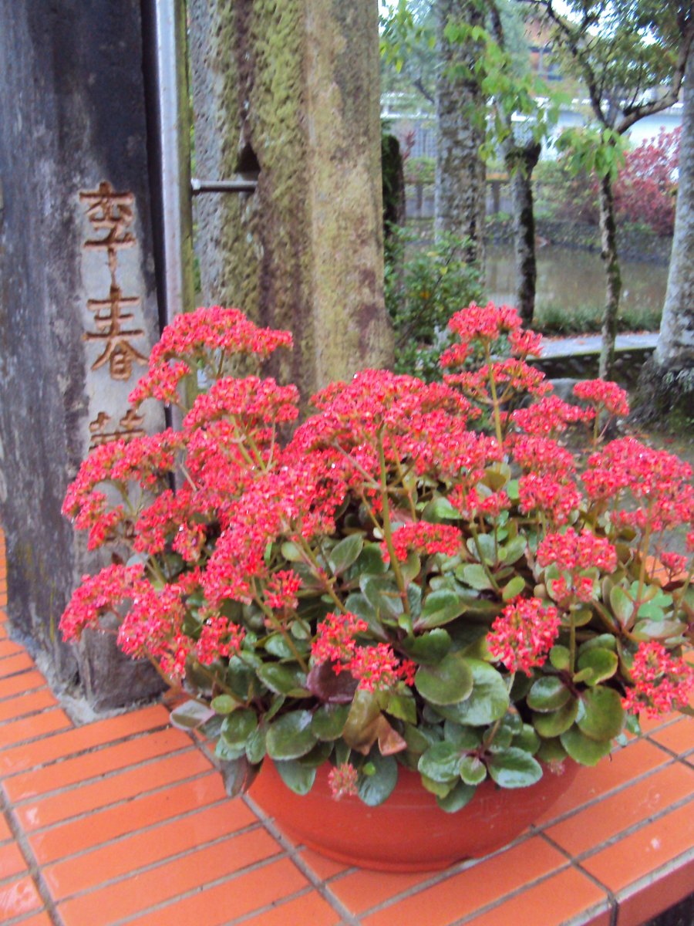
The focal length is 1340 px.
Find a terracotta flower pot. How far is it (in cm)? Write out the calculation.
Pixel: (405, 820)
Endpoints: (269, 815), (566, 787)
Apparent size = sqrt((566 - 269)**2 + (815 - 787)**2) = 298 px
Real size ~ 29.0 cm
Distance = focal length * real size / apparent size = 1340 * 29.0 / 298 = 130.4 cm
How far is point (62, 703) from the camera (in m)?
1.59
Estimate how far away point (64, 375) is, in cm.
149.7
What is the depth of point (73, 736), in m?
1.53
